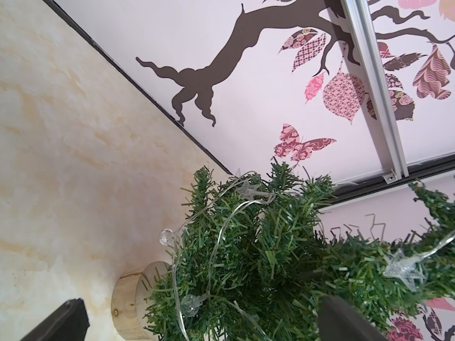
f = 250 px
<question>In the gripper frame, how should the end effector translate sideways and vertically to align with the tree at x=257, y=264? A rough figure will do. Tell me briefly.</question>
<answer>Shift 5 cm to the right and 8 cm down.</answer>
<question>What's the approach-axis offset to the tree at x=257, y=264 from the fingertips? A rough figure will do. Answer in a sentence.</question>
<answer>Along where the gripper points, the separation between its tips and the tree at x=257, y=264 is 10 cm.</answer>
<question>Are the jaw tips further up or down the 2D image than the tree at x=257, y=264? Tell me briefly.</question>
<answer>The jaw tips are further down in the 2D image.</answer>
